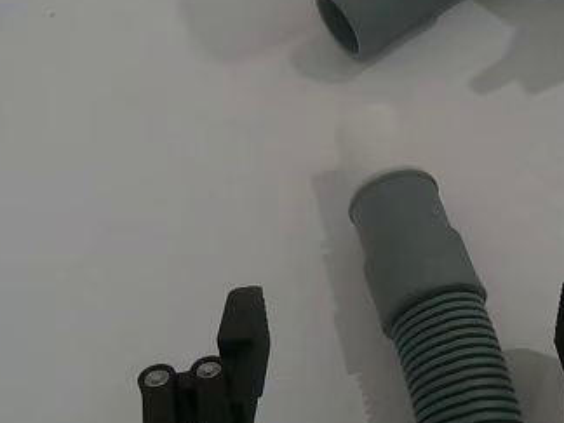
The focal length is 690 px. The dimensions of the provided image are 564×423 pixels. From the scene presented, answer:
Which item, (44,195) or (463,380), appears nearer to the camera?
(463,380)

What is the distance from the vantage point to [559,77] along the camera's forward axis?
0.739 feet

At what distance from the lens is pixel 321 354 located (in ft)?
0.56

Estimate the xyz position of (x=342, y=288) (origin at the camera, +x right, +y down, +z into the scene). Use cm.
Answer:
(1.6, 2.0, 18.3)

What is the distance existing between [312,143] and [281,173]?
0.01 metres

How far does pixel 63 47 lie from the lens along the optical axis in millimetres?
256

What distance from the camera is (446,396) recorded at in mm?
147

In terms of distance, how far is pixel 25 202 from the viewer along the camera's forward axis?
0.21 m

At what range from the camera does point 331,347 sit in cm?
17.2

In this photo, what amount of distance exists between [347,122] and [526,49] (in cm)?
7.7

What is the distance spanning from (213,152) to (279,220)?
35 millimetres

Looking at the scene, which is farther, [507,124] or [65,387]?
[507,124]

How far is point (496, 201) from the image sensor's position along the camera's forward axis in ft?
0.64

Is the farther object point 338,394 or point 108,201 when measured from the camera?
point 108,201

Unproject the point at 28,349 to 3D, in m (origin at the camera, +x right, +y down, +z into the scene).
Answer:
(-0.062, 0.034, 0.181)

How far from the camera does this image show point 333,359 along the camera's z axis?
0.557 feet

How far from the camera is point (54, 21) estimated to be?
0.27m

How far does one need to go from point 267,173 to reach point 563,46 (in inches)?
4.62

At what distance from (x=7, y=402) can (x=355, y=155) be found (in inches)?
4.34

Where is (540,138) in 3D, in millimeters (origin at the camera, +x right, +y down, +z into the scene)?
(82, -23, 209)

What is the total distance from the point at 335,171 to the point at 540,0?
11.3 centimetres
